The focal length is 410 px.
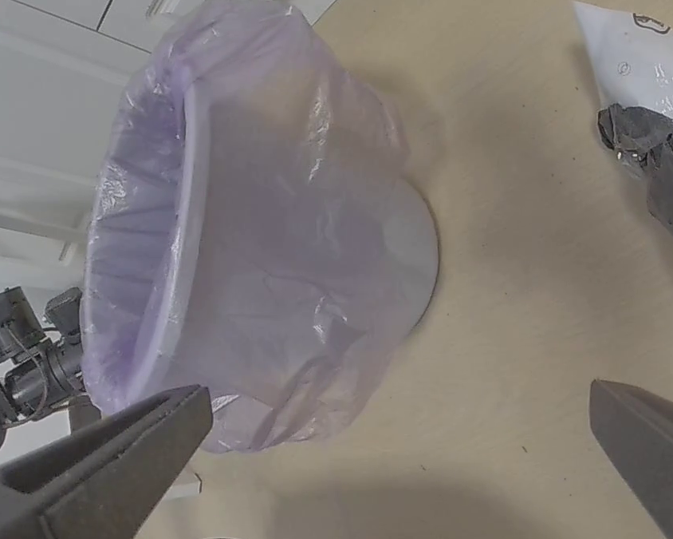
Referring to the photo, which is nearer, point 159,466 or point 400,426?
point 159,466

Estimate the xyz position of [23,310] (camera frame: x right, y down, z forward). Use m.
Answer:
(-0.310, 0.052, 0.367)

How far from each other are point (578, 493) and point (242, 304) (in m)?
0.27

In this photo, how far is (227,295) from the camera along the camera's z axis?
0.22 meters

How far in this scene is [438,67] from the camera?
37.1cm

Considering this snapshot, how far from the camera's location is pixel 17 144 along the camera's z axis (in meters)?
0.60

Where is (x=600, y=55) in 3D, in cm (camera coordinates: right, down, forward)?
(15.7, -12.3, 19.2)

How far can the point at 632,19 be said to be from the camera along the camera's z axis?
173 millimetres

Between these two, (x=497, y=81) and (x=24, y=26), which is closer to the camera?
(x=497, y=81)

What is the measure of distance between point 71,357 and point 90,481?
39.0 cm

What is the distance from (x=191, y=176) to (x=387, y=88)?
0.30m

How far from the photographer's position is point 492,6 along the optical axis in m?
0.33

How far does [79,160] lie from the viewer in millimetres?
680

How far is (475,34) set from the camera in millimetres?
340

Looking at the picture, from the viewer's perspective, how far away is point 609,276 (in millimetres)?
254

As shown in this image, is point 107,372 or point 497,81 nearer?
point 107,372

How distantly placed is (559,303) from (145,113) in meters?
0.34

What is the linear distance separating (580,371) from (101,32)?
25.71 inches

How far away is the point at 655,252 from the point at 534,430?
0.519ft

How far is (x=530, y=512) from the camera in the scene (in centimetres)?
28.5

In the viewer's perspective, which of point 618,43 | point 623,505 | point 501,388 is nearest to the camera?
point 618,43

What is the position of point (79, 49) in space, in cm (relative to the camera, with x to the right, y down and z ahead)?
(-36.4, -28.0, 47.1)

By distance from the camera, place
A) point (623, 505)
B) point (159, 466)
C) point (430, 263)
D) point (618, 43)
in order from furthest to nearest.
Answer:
point (430, 263)
point (623, 505)
point (618, 43)
point (159, 466)
